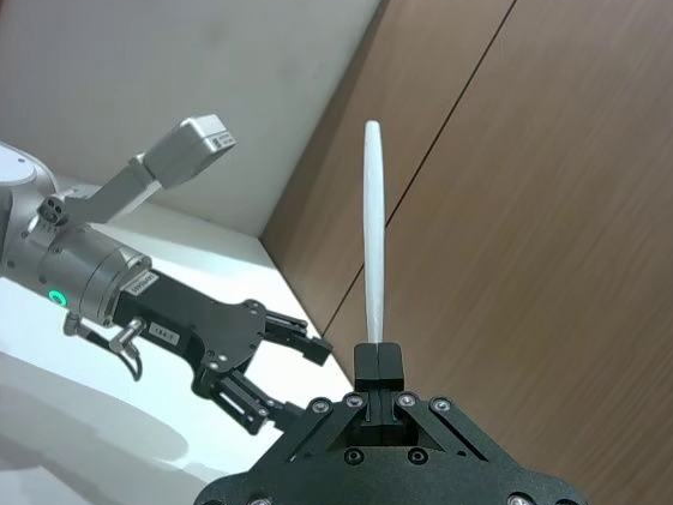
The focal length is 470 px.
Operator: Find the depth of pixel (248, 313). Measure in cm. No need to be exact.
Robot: About 36 cm
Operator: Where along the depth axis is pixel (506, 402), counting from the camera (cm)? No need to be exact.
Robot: About 47 cm
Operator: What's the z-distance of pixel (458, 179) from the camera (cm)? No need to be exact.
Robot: About 59 cm
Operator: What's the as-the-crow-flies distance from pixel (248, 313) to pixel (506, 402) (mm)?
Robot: About 284 mm
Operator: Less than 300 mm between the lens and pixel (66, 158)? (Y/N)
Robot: N
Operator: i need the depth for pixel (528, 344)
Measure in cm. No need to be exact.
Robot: About 47 cm
